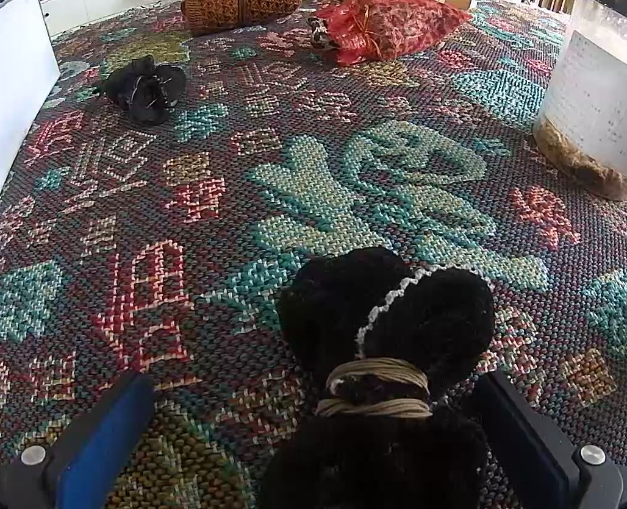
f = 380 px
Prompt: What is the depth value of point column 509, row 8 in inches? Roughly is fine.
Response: 17 inches

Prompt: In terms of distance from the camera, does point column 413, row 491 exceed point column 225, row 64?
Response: No

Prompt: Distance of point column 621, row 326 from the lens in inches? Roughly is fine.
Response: 5 inches

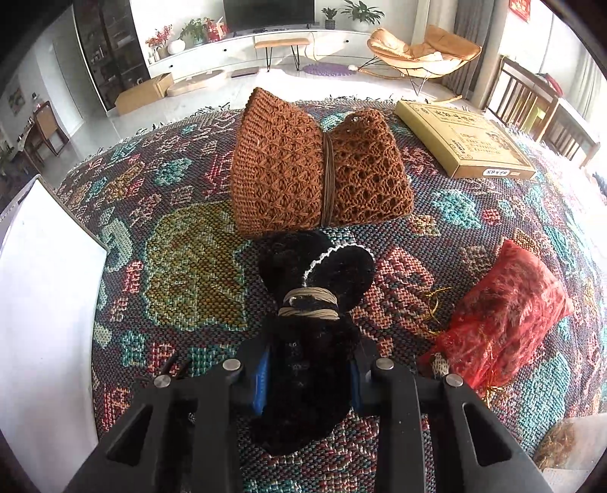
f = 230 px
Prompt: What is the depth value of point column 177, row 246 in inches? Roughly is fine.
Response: 6 inches

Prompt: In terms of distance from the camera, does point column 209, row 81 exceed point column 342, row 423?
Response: Yes

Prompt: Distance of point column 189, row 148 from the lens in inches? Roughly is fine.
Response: 8 inches

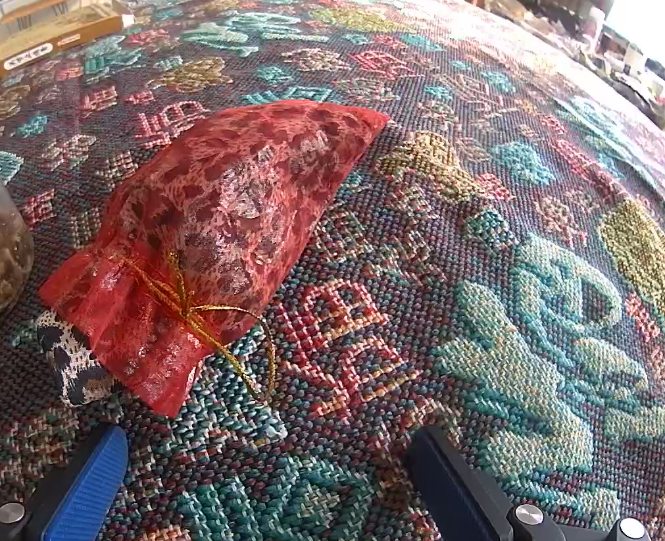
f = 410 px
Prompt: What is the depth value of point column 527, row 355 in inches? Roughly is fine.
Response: 5 inches

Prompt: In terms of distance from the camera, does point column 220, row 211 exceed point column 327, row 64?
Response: No

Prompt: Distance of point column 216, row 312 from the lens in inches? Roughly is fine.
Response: 4 inches

